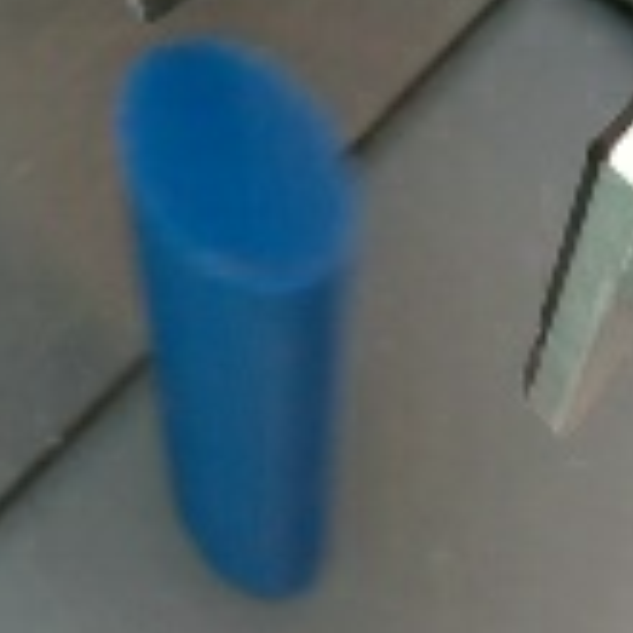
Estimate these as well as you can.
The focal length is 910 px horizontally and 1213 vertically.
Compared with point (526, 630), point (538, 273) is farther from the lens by 0.05 metres.
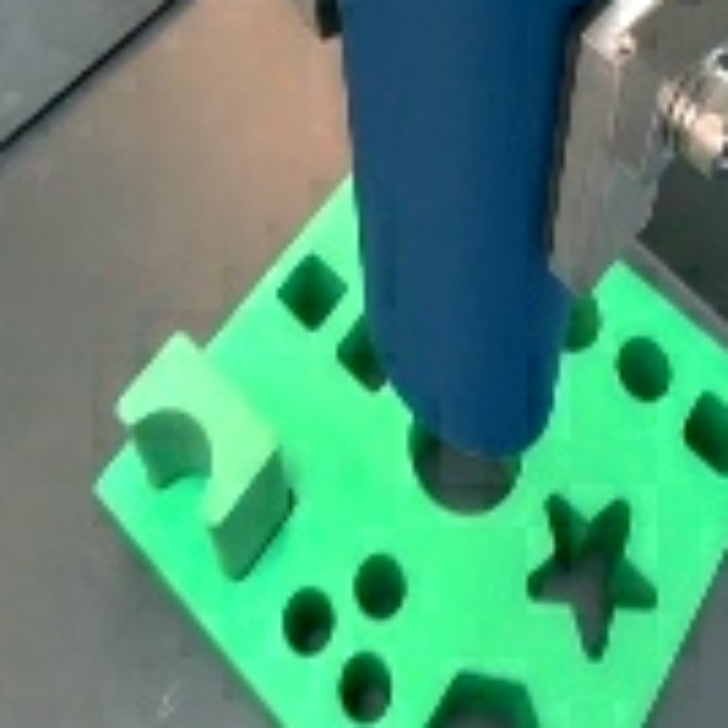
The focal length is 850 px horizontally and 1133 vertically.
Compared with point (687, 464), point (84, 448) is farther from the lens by 0.07 metres.
